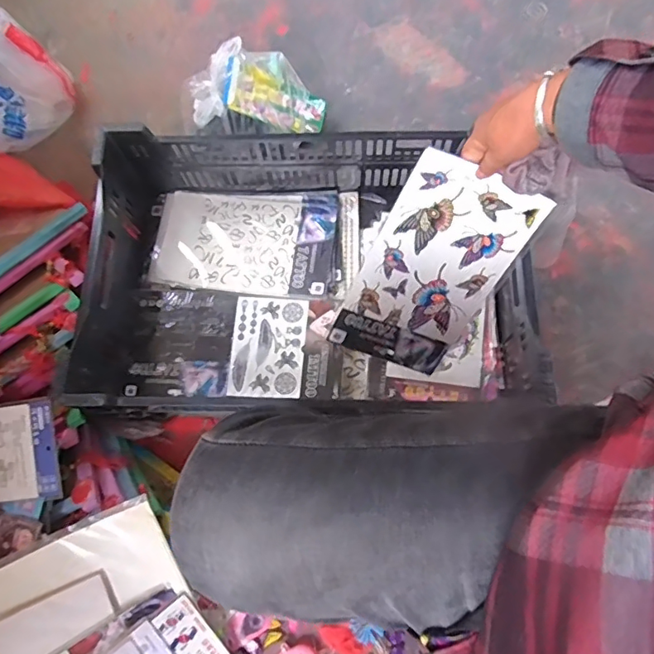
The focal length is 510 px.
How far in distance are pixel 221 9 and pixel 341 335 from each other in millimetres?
768

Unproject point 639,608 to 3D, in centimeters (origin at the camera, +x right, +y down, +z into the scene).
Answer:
(11.4, 10.3, 18.6)

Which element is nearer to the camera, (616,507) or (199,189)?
(616,507)

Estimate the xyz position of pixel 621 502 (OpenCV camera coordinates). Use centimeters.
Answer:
(12.0, 7.1, 20.6)

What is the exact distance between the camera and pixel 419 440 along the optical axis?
1.109 feet

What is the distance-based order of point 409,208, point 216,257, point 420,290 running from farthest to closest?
point 216,257 → point 420,290 → point 409,208

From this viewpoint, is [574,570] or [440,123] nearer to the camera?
[574,570]

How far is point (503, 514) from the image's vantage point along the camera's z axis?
31.9cm

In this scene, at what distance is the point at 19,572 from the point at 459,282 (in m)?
0.616

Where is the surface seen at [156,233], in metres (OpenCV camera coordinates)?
(-0.291, -0.160, 0.863)

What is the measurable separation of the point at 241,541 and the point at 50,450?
0.442m

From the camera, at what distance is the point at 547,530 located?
224mm

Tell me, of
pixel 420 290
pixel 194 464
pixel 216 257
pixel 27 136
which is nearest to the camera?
pixel 194 464

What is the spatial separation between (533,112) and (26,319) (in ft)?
2.215

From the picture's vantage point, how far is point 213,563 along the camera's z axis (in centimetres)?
29.5

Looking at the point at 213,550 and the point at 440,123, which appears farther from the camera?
the point at 440,123

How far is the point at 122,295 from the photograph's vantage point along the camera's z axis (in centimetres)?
77.7

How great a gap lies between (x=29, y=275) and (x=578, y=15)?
1.082 m

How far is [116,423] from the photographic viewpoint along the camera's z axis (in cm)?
74.0

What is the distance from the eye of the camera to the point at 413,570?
0.310m

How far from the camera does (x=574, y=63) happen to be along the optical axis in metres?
0.399

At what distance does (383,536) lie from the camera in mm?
303

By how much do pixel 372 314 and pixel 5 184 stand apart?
2.058 feet
